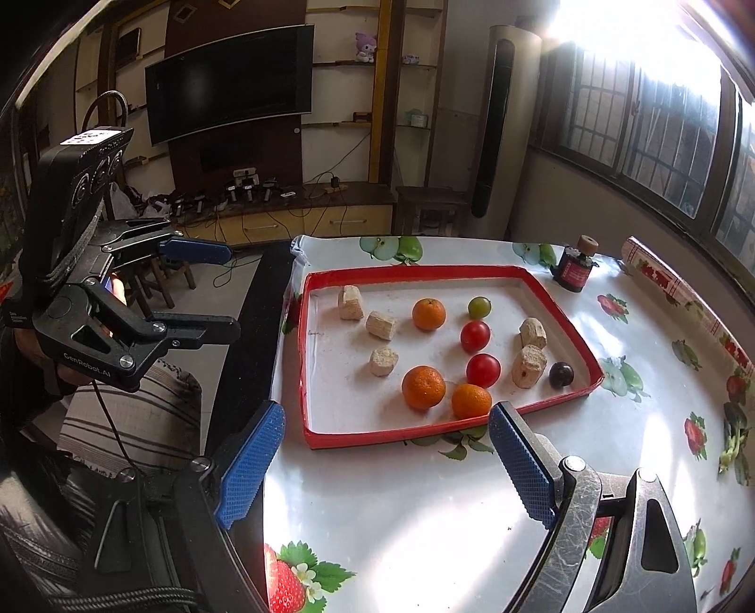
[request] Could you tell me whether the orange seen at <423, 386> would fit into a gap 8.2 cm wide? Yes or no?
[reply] Yes.
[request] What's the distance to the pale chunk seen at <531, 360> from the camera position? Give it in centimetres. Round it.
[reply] 25 cm.
